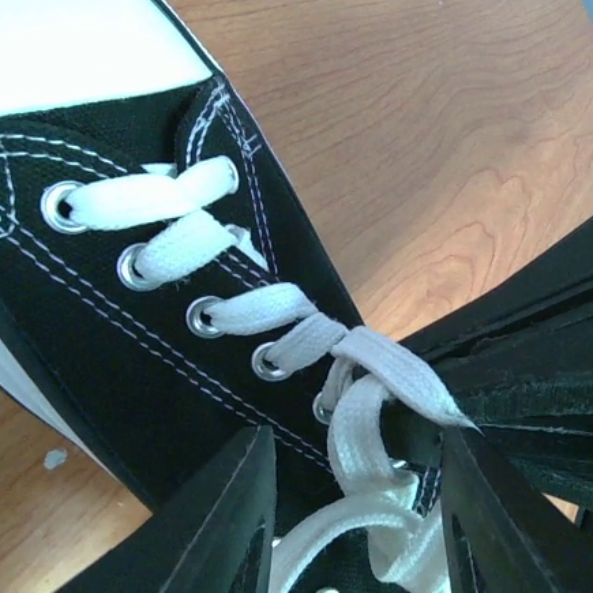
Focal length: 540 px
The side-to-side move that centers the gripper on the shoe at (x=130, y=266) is 45 millimeters left.
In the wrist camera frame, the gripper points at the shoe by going up.
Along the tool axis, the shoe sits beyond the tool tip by 22 millimeters.
